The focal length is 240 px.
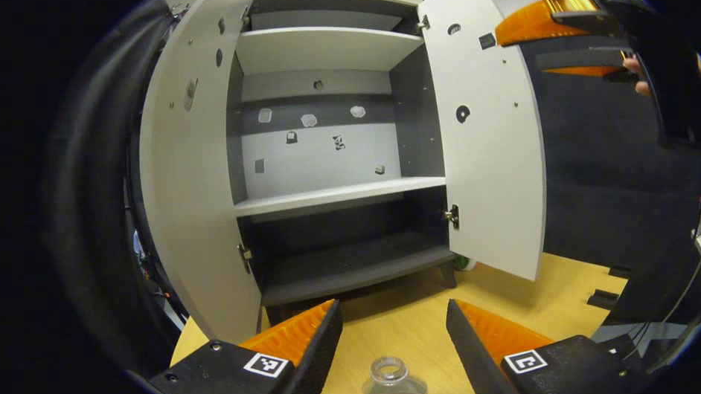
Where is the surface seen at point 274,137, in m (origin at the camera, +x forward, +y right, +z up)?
(0.651, -0.227, 0.193)

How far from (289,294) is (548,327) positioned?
0.549 m

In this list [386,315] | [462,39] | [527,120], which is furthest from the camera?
[386,315]

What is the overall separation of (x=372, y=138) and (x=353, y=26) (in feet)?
1.543

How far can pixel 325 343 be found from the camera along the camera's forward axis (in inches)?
4.09

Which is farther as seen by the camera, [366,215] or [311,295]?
[366,215]

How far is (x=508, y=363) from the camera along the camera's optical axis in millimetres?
51

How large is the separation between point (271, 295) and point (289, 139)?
474 mm

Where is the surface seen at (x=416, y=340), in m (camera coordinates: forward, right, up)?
(0.378, 0.117, -0.326)

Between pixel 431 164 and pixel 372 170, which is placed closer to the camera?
pixel 431 164

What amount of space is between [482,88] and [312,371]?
491mm

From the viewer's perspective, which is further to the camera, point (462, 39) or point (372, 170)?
point (372, 170)

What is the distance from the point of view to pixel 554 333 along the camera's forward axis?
256mm

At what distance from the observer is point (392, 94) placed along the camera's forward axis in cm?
72.8

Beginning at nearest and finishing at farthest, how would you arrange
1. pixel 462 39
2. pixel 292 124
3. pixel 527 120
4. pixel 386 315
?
pixel 527 120
pixel 462 39
pixel 386 315
pixel 292 124

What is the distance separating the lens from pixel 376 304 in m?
0.535

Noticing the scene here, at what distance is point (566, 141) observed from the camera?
79.3 cm

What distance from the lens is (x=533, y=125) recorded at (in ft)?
0.864

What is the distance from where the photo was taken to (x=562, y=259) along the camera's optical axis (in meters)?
0.489

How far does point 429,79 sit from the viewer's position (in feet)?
1.684

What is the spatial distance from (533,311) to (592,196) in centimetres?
103.3

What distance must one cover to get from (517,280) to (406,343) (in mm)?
359

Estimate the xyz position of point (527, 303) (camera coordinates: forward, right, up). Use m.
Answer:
(0.380, 0.392, -0.284)
